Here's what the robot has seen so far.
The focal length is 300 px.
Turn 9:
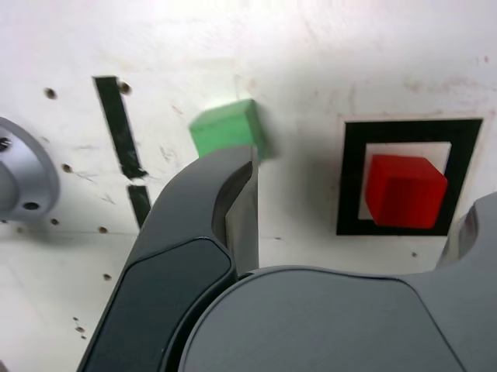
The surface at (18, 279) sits 358 mm from the camera.
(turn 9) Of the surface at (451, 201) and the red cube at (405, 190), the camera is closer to the red cube at (405, 190).
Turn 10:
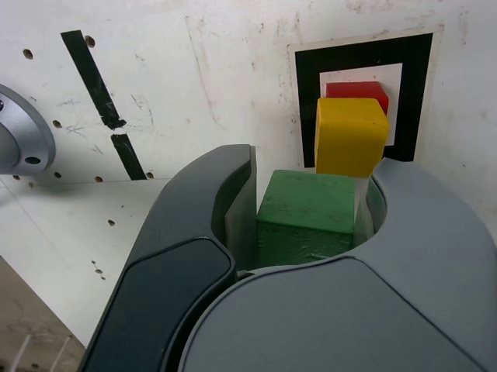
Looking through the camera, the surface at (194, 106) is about 274 mm away.
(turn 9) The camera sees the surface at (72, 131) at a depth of 256 mm.
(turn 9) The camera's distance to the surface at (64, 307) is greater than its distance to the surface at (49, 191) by 98 mm.
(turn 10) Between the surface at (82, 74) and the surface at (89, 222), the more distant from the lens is the surface at (89, 222).
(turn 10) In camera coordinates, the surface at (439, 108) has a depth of 244 mm.
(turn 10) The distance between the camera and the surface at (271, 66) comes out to 245 mm.
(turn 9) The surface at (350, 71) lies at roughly 210 mm from the camera.
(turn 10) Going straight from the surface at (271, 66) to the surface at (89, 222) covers 302 mm.
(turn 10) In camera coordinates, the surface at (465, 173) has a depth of 274 mm.
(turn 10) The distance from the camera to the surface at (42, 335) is 2247 mm.
